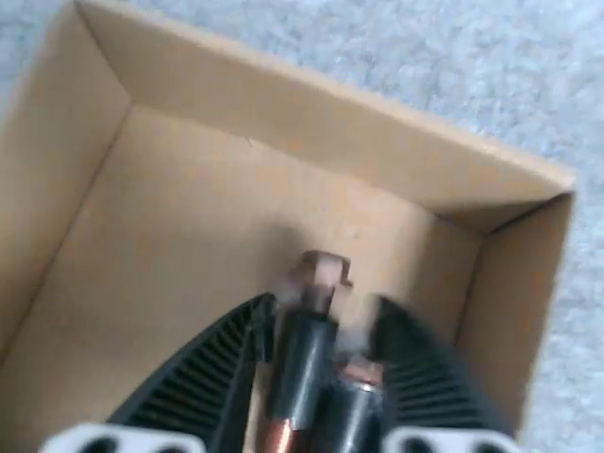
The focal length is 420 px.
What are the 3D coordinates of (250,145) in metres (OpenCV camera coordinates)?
(-0.025, -0.033, 0.173)

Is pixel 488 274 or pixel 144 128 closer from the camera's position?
pixel 488 274

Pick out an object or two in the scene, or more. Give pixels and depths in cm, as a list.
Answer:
- box (282,122): 14.7 cm

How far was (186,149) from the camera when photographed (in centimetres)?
17.1

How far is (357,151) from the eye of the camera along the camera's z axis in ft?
0.485

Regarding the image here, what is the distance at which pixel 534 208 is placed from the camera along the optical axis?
13.5 centimetres

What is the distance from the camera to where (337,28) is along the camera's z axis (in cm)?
19.2

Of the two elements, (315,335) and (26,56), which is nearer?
(315,335)

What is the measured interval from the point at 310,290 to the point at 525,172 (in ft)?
0.250

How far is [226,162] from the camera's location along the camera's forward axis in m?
0.171

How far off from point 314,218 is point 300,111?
0.154 feet

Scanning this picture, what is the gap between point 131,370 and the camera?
0.151m

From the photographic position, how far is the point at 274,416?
13.3 centimetres

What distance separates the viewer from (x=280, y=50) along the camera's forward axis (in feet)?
0.612

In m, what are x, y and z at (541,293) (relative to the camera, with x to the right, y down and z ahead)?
(0.062, 0.018, 0.116)

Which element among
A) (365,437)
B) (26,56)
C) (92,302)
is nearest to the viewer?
(365,437)

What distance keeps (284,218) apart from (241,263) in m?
0.024

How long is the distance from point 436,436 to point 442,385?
18 millimetres
